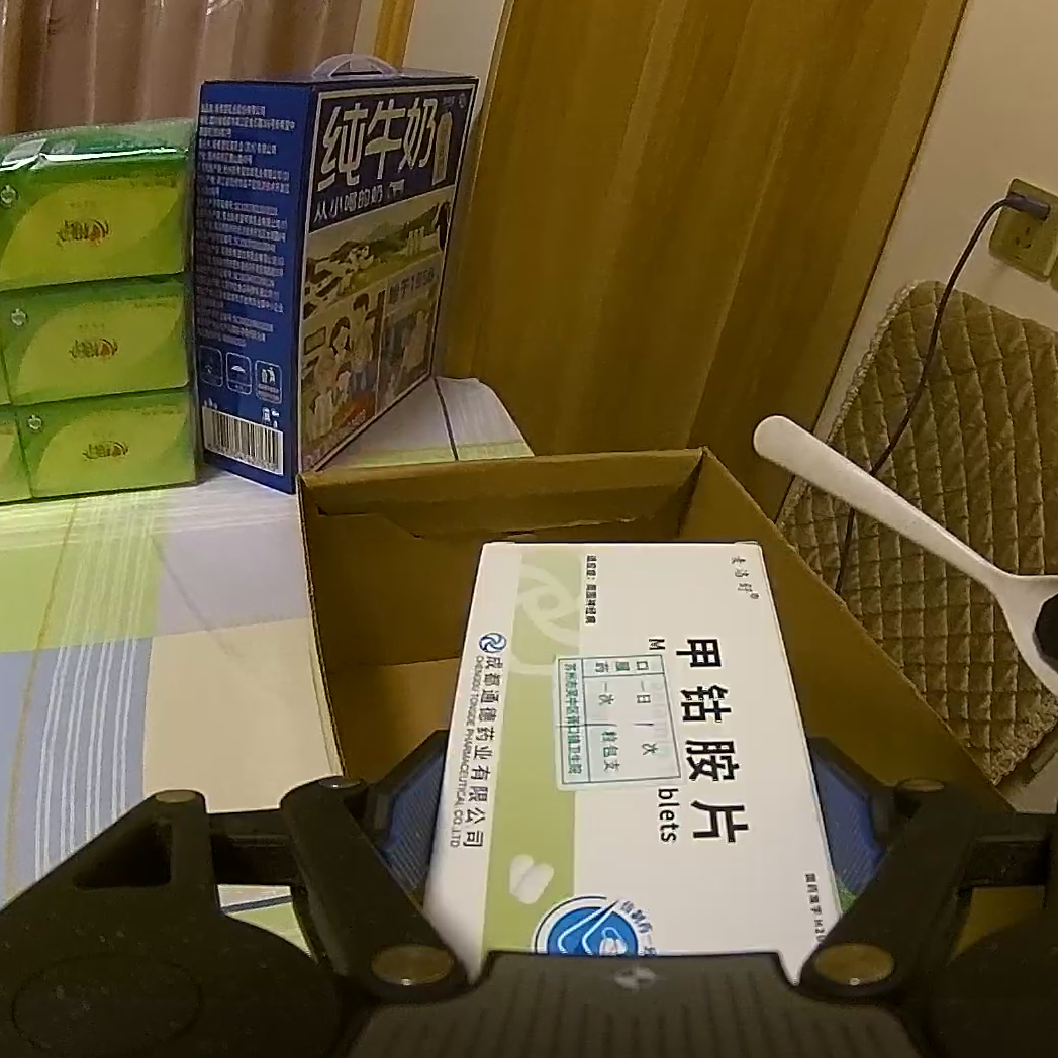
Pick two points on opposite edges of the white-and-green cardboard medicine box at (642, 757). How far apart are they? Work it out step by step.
Real size ≈ 6.3 cm
Edges: (449, 754), (809, 760)
Size in pixels = √((809 - 449)² + (760 - 754)²) = 360 px
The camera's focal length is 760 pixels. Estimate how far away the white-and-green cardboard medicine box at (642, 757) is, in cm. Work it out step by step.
Distance from the camera = focal length · real size / size in pixels = 760 · 6.3 / 360 = 13.3 cm
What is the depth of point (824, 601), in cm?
32.7
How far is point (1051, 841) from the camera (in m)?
0.080
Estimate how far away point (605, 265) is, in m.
0.666
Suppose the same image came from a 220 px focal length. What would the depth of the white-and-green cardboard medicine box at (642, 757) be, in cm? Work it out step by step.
Distance from the camera = focal length · real size / size in pixels = 220 · 6.3 / 360 = 3.9 cm
